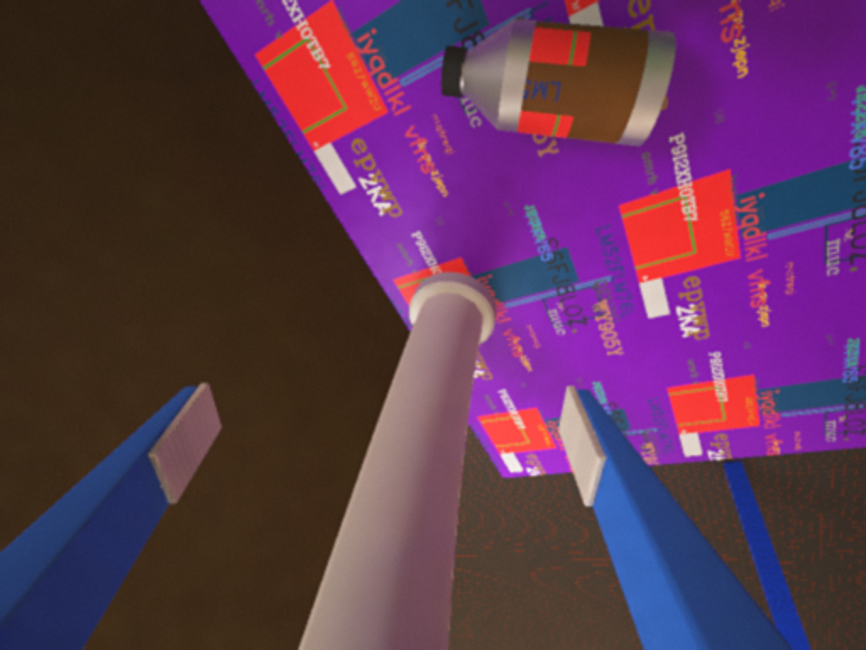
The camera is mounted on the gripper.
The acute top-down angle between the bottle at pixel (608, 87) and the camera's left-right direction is 3 degrees.
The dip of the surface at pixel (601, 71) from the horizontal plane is 25 degrees.
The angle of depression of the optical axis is 49 degrees.
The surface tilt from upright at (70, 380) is 0 degrees.
